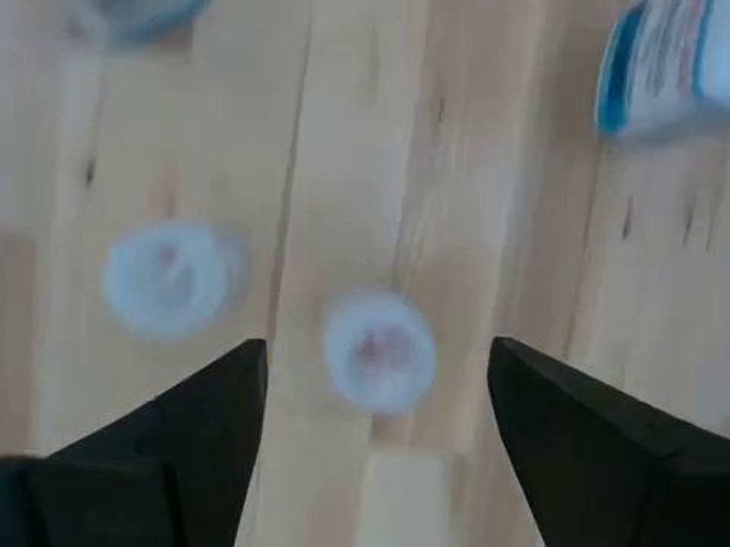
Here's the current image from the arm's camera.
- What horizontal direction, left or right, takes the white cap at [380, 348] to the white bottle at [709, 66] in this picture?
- right
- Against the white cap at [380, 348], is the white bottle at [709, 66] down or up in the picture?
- up
